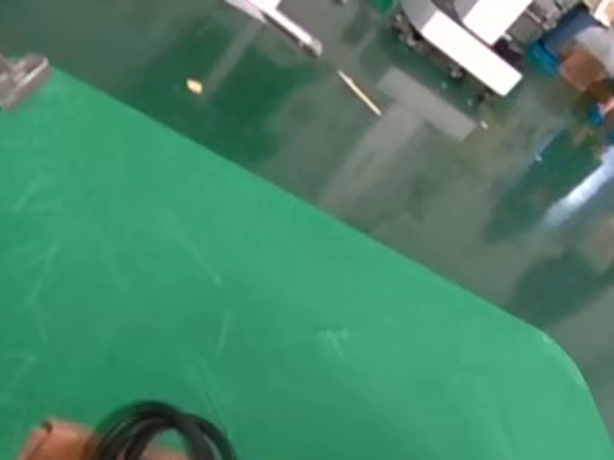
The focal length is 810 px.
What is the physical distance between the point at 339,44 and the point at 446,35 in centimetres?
63.4

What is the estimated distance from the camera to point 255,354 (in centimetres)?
49.4

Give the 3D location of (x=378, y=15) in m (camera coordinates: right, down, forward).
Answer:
(0.367, -1.062, 4.156)

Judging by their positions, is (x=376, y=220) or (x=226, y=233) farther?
(x=376, y=220)

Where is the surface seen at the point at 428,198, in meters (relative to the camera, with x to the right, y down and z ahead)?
(0.427, -0.108, 2.835)

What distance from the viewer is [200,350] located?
0.469 m

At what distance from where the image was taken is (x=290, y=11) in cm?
345.6

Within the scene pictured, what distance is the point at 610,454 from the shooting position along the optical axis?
66.8 cm

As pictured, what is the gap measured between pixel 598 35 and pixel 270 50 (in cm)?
324.6

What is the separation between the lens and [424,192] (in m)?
2.869

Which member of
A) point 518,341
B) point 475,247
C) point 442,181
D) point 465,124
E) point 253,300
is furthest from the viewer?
point 465,124

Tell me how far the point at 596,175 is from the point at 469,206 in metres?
1.597

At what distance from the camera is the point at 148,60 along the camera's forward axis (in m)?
2.460

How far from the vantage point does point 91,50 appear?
2328 mm

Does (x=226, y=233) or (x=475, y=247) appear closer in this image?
(x=226, y=233)

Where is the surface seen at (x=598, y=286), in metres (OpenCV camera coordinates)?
(1.146, 0.219, 3.085)

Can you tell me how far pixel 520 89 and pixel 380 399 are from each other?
14.445 ft

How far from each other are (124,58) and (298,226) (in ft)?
6.212

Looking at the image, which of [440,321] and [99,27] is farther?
[99,27]

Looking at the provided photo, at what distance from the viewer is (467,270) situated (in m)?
2.572

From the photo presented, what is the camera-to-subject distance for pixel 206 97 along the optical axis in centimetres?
249.0

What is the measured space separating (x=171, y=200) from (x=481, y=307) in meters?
0.309

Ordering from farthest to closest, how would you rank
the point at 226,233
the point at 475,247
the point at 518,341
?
the point at 475,247 > the point at 518,341 > the point at 226,233
